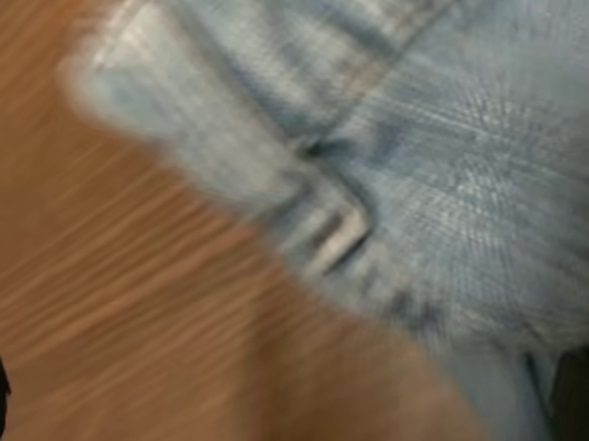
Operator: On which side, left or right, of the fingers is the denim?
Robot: right
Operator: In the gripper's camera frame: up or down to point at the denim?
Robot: up
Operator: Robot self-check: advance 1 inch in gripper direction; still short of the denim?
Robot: yes
